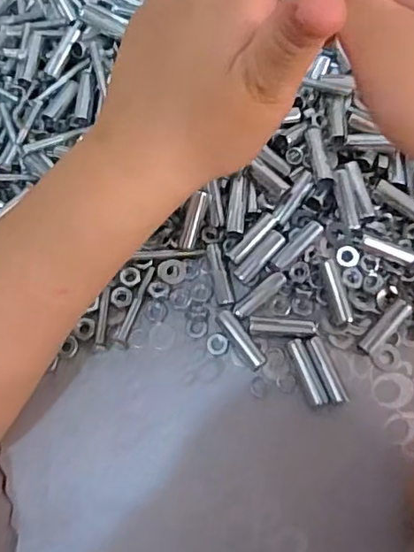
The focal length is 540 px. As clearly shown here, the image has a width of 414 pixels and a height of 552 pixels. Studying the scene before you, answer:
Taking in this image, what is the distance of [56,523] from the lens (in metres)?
0.303

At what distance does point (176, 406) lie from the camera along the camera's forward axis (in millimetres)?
332

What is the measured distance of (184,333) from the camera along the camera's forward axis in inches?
13.49

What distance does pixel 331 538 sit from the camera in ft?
1.029

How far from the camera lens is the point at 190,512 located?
0.316 meters

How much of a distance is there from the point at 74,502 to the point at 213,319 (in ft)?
0.421

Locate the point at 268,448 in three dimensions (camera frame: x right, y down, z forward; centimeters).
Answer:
(3.4, 9.6, 32.8)

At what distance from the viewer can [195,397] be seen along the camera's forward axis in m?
0.334

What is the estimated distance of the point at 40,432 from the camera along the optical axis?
1.040 ft

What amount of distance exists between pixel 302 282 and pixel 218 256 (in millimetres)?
56

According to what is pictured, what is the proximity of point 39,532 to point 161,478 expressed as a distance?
2.76 inches

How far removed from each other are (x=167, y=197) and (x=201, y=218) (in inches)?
5.35

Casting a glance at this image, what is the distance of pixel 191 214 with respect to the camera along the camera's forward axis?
13.41 inches

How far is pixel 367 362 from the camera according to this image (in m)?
0.345

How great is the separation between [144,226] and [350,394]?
0.607 feet

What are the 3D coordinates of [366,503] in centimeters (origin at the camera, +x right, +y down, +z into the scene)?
(8.5, 12.2, 32.0)

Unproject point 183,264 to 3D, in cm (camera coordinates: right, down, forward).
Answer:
(-1.7, -0.9, 35.2)

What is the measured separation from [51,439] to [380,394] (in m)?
0.194
